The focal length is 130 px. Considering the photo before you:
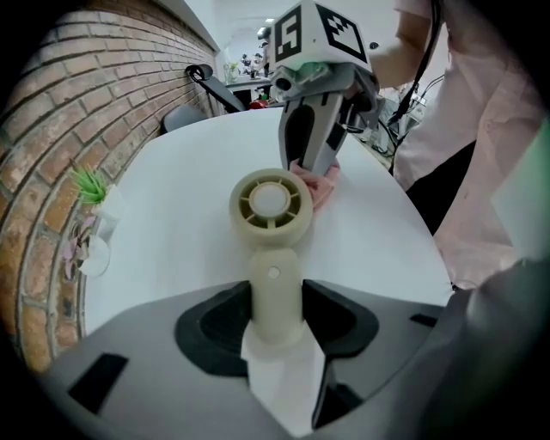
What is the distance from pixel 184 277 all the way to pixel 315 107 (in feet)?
0.711

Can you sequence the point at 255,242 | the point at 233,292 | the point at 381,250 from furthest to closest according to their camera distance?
the point at 381,250 → the point at 255,242 → the point at 233,292

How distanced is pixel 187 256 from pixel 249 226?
0.287 ft

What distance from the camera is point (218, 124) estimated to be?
11.53 inches

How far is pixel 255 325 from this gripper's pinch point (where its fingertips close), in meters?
0.047

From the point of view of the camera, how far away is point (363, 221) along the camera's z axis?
0.144m

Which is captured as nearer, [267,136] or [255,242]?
[255,242]

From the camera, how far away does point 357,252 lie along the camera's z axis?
0.125 metres

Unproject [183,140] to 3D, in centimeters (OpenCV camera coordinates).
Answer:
(-23.6, -19.9, 26.0)

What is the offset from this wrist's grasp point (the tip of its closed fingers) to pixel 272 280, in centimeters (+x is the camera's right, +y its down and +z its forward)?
(-1.0, -0.9, -2.5)

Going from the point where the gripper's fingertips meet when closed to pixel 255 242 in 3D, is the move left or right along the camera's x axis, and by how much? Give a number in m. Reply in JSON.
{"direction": "left", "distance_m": 0.023}

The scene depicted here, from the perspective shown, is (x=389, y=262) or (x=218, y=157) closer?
(x=389, y=262)

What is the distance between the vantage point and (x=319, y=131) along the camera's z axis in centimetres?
10.5

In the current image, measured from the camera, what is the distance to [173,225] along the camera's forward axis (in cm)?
14.1

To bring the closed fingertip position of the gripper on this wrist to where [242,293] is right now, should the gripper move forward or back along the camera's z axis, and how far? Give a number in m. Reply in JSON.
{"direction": "back", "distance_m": 0.034}

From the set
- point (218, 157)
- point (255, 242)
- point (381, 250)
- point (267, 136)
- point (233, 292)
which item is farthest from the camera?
point (267, 136)

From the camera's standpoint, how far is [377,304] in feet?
0.319

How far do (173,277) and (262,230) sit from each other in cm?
11.4

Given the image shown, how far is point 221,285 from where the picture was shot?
10.9 centimetres

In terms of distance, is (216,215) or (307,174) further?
(216,215)

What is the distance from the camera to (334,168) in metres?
0.154

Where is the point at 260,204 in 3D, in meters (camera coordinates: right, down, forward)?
(-0.012, -0.010, 0.102)

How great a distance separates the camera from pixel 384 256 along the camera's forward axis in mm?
120

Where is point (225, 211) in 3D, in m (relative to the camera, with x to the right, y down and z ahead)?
(-0.061, -0.007, 0.151)

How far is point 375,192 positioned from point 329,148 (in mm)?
121

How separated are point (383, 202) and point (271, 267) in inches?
7.44

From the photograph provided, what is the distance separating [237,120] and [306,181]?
0.315 metres
